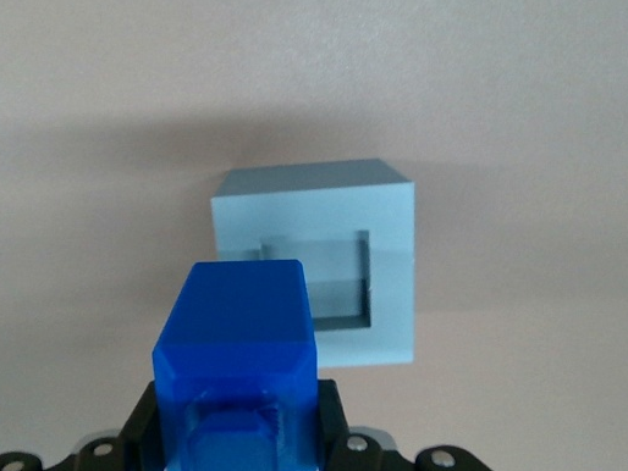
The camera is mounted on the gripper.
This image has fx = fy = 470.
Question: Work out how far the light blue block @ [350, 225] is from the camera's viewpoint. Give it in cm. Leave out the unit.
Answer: 21.1

